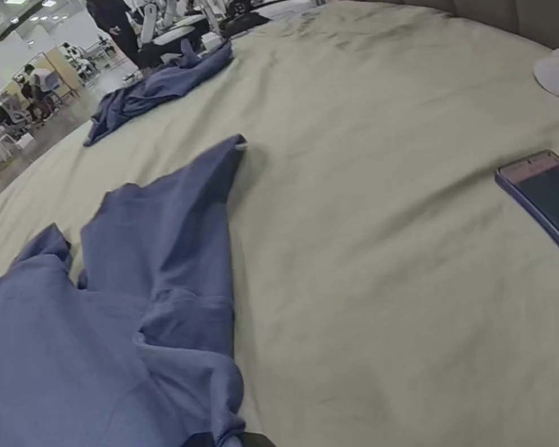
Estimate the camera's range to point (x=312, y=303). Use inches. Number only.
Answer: 7.1
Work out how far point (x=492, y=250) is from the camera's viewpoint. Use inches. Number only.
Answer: 6.7
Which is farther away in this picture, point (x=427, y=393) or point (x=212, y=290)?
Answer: point (x=212, y=290)
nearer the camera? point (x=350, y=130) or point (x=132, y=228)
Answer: point (x=132, y=228)
